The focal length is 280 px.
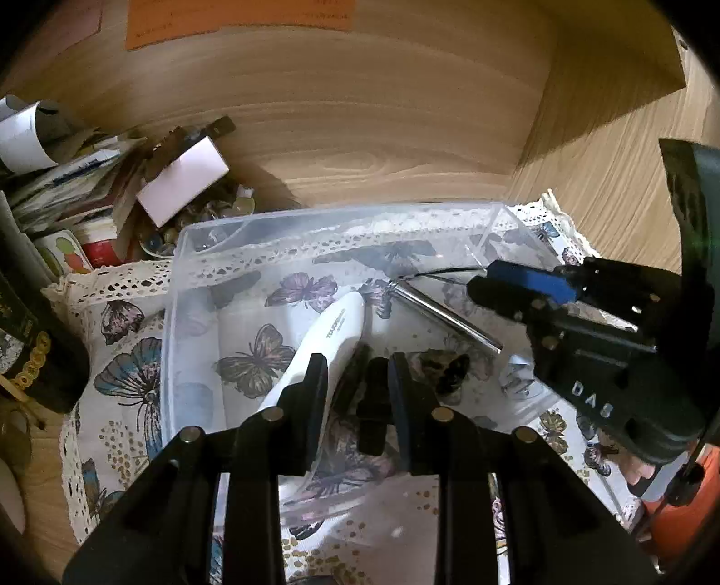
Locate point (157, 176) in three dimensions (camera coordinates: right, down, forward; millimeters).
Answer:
(-145, -83, 148)

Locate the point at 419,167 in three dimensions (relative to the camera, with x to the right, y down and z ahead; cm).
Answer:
(7.7, -16.1, 32.9)

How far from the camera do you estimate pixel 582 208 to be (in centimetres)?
29.0

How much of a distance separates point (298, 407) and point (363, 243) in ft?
0.653

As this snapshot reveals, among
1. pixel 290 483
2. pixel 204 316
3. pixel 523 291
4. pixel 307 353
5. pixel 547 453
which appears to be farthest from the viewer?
pixel 204 316

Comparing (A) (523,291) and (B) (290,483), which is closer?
(B) (290,483)

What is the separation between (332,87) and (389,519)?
0.341 meters

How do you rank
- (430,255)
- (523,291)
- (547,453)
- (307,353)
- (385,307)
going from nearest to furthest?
1. (547,453)
2. (523,291)
3. (307,353)
4. (385,307)
5. (430,255)

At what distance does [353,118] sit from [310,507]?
1.066 feet

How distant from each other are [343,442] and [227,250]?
0.148m

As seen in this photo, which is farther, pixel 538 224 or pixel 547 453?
pixel 538 224

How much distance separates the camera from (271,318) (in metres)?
0.196

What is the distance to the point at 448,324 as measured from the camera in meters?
0.205

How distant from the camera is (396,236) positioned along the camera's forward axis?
0.278 metres

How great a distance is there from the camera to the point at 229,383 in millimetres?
158

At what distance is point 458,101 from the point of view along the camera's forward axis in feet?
0.877

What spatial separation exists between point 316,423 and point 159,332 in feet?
0.503

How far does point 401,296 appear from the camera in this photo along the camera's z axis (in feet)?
0.743

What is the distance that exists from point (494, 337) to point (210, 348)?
22.1cm

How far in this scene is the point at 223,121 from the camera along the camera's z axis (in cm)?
17.5

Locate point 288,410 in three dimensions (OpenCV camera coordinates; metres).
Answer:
(-0.023, 0.038, 0.082)

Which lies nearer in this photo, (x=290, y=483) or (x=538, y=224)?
(x=290, y=483)

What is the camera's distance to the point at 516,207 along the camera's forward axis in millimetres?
345
